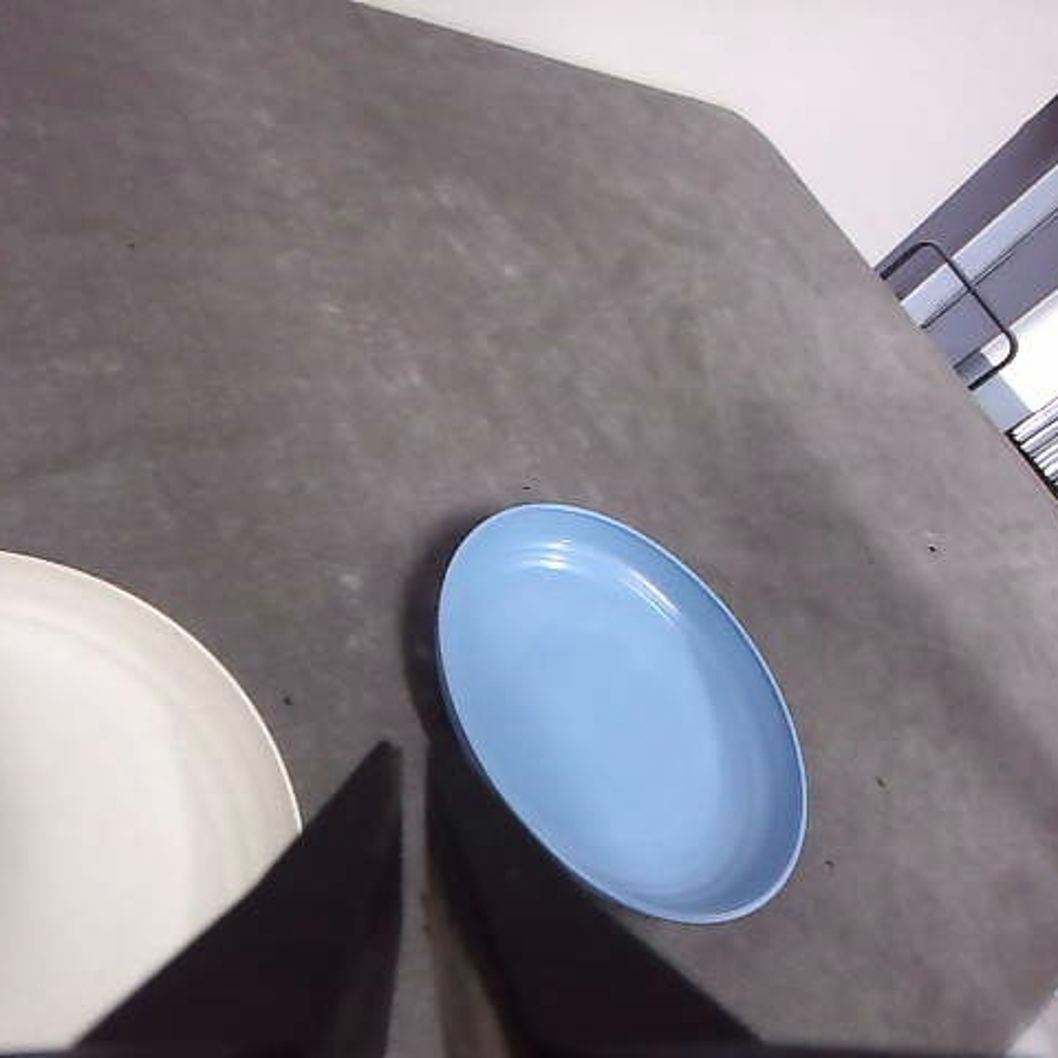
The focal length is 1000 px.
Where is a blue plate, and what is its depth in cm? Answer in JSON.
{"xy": [616, 704], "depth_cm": 45.6}
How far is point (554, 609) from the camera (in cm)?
47.2
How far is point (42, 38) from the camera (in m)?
0.53
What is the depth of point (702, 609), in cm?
50.1
